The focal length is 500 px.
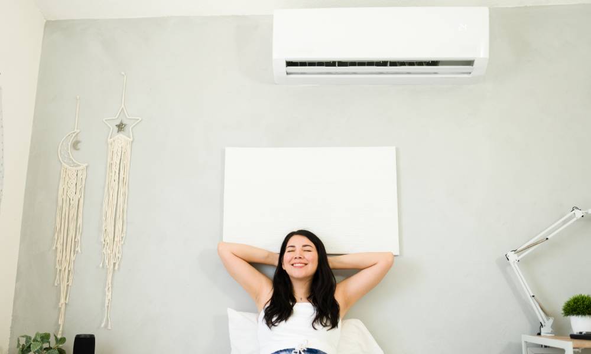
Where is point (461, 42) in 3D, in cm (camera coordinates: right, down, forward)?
(73, -59, 218)

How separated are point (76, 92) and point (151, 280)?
3.36 ft

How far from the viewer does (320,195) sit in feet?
7.51

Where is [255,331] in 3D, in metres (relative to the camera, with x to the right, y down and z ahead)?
(-0.17, 0.65, 2.09)

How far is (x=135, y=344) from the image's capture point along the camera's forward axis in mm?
2203

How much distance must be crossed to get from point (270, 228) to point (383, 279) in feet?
1.82

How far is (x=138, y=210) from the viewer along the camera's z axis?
2.34 m

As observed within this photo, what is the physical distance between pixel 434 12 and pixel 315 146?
0.81 meters

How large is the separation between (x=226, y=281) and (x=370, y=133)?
967 mm

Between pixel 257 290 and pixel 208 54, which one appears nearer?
pixel 257 290

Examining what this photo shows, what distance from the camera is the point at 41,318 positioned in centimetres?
224

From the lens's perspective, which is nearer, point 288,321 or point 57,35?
point 288,321

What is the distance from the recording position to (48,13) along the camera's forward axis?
8.36ft

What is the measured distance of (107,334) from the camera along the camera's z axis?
2.21 m

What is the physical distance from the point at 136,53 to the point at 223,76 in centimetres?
46

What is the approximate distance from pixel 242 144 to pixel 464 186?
1.06m

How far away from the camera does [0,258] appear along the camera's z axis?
221 centimetres

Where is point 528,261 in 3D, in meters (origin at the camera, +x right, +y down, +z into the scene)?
(1.04, 0.38, 2.23)

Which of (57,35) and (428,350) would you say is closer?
(428,350)

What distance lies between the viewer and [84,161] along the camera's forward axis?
2.40 m

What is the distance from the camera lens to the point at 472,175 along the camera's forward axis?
232cm
